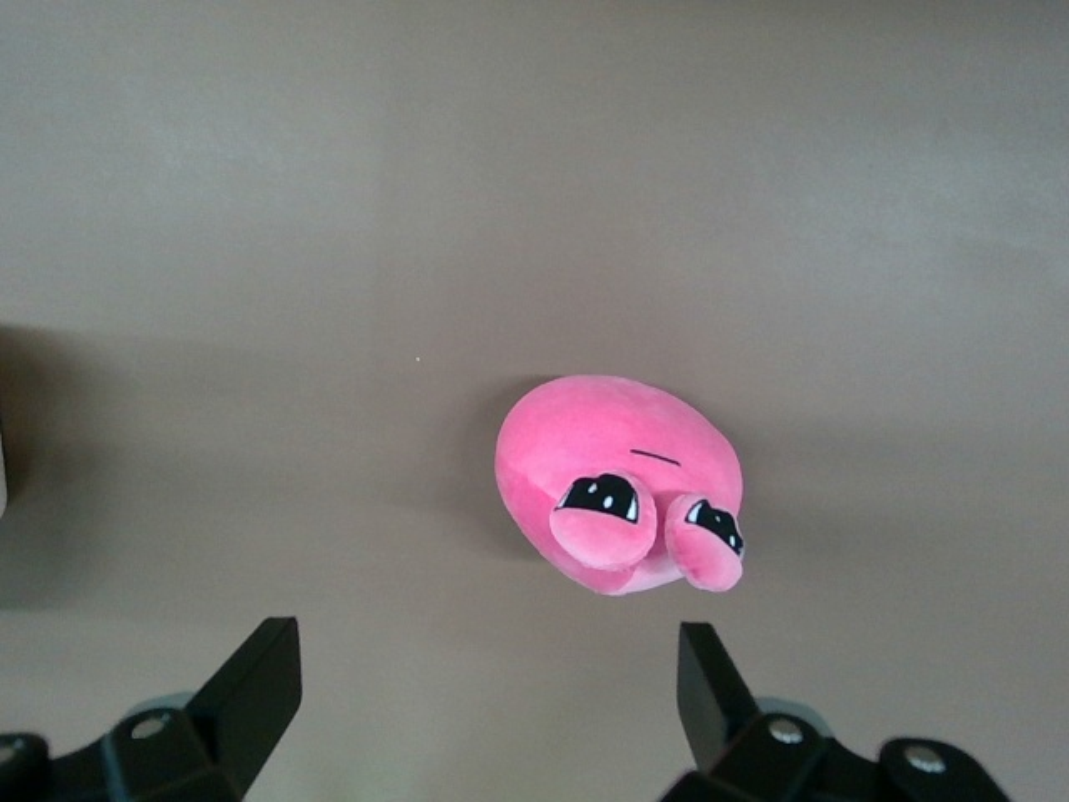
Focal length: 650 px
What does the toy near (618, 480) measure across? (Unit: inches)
Close to 6.9 inches.
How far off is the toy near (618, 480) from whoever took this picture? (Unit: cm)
I'd say 39.0 centimetres.
